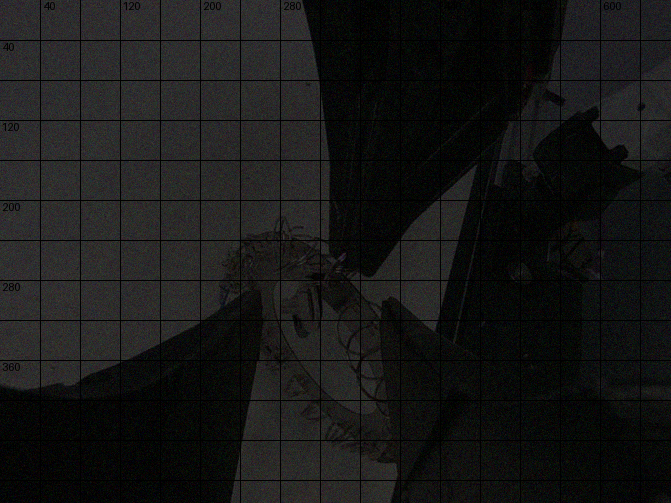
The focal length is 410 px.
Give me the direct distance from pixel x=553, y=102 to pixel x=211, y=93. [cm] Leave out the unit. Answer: 54.2
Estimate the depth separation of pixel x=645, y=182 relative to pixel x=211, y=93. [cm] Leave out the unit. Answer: 16.1
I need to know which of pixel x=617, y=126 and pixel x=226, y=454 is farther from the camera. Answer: pixel x=617, y=126
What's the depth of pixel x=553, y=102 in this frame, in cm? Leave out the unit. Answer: 66.9
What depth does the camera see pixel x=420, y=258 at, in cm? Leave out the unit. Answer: 44.0
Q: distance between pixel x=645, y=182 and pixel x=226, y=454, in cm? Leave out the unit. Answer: 75.1
